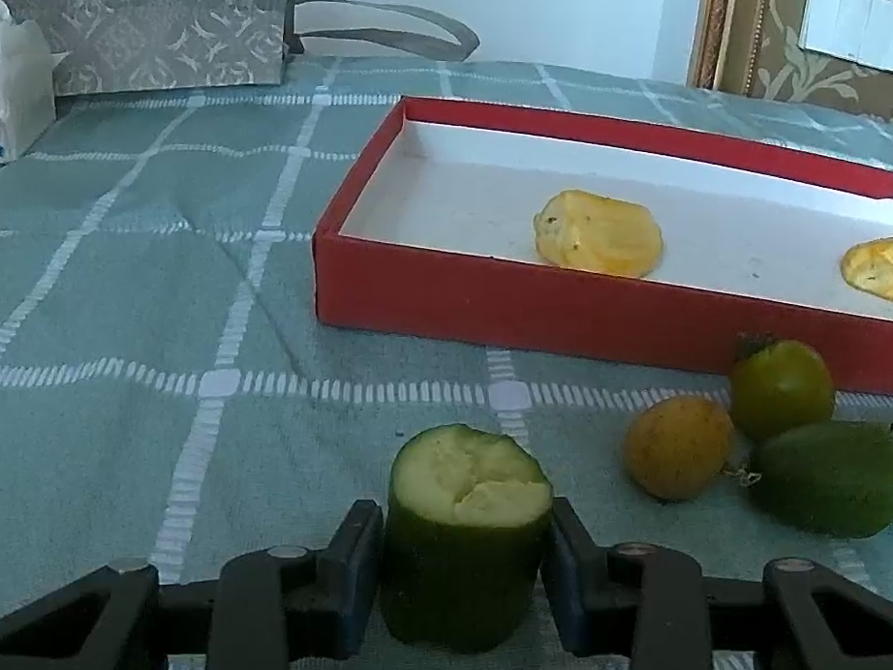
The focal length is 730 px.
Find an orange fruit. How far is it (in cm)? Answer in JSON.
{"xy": [678, 446], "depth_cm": 18.4}
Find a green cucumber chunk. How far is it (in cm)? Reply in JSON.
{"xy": [468, 533], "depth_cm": 12.9}
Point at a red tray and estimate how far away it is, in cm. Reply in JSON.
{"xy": [371, 291], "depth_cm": 23.9}
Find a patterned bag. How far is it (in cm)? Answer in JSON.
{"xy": [148, 11], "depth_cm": 44.5}
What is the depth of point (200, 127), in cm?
41.9
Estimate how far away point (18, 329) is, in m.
0.229
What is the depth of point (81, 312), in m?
0.241
